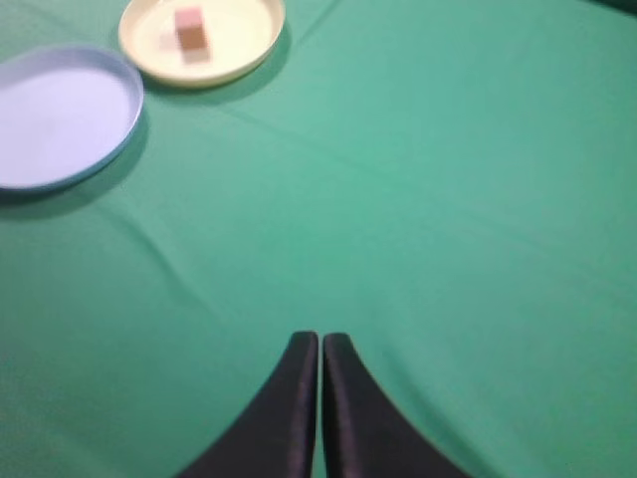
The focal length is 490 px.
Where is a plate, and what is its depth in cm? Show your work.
Position in the image: (243, 41)
Endpoints: (119, 44), (274, 44)
Apparent size = 274 - 119 = 155 px
Physical size ≈ 17.2 cm
Distance from the camera = focal length · physical size / apparent size = 490 · 17.2 / 155 = 54.4 cm
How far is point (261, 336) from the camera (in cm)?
39.6
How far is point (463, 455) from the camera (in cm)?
35.5
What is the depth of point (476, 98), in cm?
54.0
